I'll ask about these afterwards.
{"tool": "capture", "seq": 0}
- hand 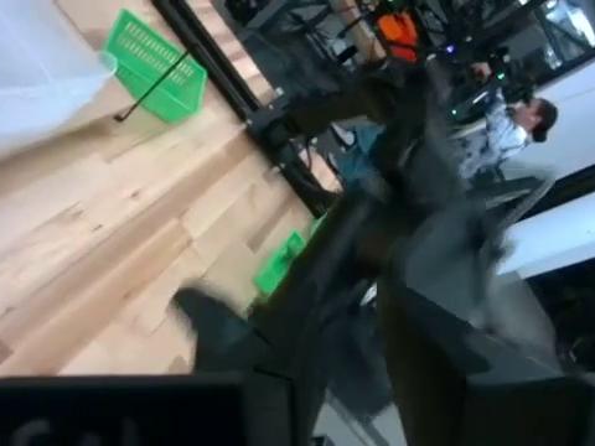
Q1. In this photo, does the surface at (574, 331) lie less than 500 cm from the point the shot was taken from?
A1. yes

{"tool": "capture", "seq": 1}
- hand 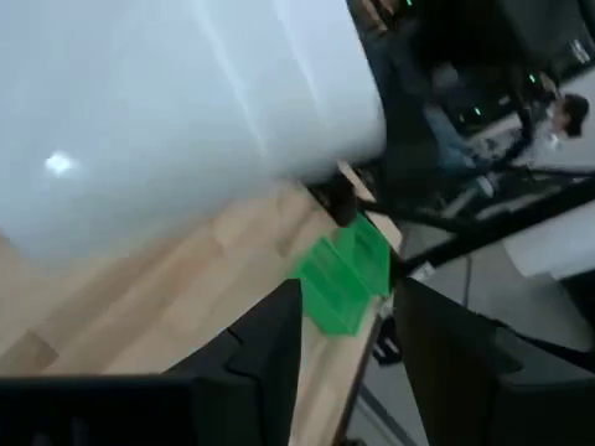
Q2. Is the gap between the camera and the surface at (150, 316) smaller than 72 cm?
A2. yes

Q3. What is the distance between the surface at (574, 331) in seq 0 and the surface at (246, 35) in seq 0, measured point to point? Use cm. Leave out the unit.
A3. 392.1

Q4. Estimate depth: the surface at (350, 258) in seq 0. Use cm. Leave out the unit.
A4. 26.6

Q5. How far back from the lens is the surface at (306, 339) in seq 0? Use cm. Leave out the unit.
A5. 7.1

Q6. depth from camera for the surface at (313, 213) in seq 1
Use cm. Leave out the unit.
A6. 82.9

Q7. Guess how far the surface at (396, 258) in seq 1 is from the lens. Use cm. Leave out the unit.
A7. 92.5

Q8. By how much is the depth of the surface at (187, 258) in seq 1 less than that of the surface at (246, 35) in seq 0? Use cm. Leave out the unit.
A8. 202.8

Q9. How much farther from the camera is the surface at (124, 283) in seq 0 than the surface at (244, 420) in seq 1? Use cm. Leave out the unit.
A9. 44.8

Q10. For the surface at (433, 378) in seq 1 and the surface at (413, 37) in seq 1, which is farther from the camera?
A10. surface at (413, 37) in seq 1

